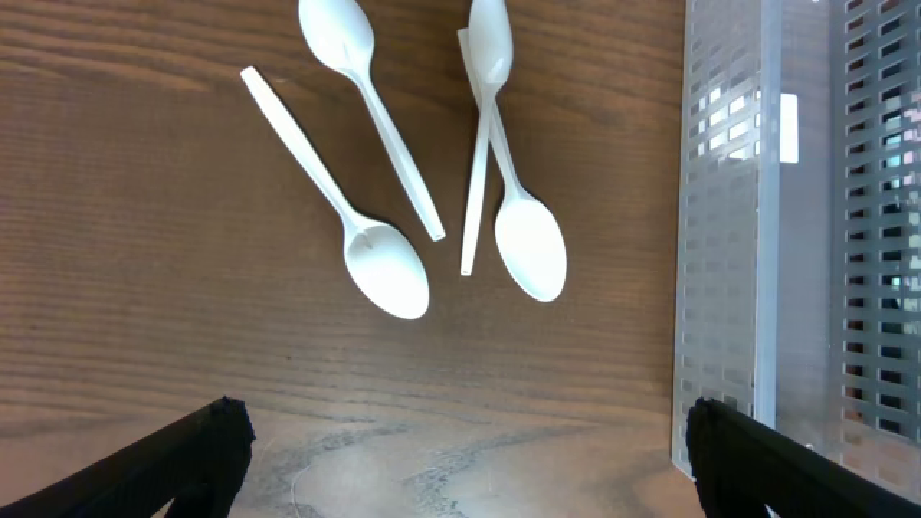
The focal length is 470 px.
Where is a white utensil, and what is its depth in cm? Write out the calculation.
Pixel: (382, 259)
Edge pixels: (251, 66), (418, 316)
Size in the image = sqrt((418 - 251)^2 + (316 - 66)^2) = 301 px
Real size: about 16.9 cm
Depth = focal length * real size / size in the image = 470 * 16.9 / 301 = 26.4 cm
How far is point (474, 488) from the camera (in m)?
0.264
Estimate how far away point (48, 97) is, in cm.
24.9
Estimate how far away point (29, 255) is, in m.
0.244
